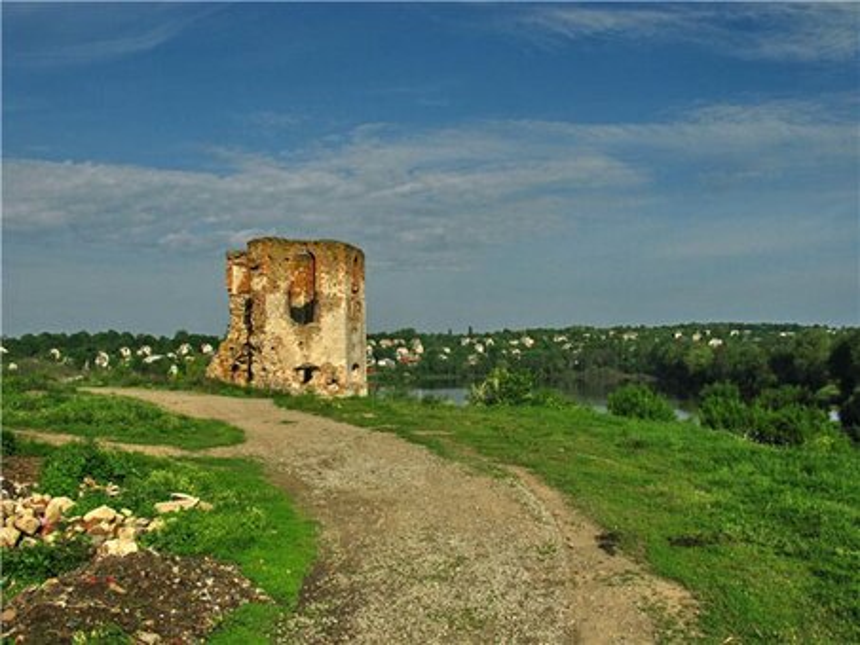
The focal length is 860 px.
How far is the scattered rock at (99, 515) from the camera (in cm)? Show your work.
Edges: (82, 516), (116, 514)
Physical span ~ 39.3 cm
Span in pixels = sqrt((116 - 82)**2 + (516 - 514)**2) = 34 px
Distance = focal length * physical span / span in pixels = 860 * 39.3 / 34 = 994.1 cm
